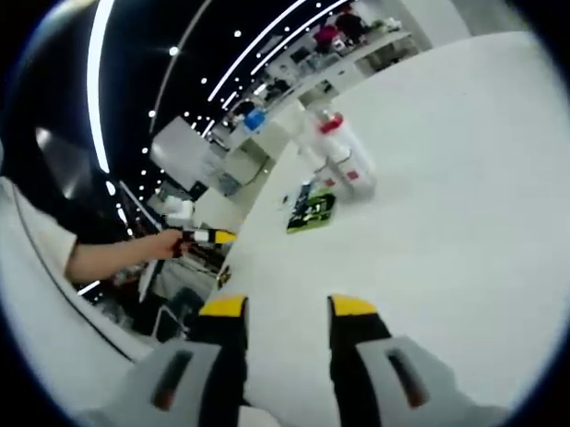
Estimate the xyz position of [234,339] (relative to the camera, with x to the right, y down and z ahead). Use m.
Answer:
(-0.021, 0.052, 0.066)

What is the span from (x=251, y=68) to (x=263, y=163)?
10.130 feet

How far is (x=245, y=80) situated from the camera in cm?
436.0

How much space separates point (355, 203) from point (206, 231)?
340 millimetres

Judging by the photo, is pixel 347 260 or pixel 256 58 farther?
pixel 256 58

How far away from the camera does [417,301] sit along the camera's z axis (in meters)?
0.15

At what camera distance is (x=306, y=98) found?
2.92m

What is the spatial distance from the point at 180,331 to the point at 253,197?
2.31m

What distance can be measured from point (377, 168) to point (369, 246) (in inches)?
6.21

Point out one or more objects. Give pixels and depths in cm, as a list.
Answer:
- red cap [331, 124]: 25.2 cm
- green packet [312, 209]: 38.2 cm

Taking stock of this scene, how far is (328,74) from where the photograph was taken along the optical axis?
78.58 inches

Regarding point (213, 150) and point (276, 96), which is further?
point (276, 96)

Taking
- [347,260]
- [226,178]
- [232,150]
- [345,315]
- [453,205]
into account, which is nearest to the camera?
[345,315]

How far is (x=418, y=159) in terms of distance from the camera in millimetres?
248

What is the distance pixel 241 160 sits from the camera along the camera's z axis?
3.64 metres

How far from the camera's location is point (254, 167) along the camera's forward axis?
3.76 m

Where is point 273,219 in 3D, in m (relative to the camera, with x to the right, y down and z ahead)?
(-0.029, 0.016, 0.485)

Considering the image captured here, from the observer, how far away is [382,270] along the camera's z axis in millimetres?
200
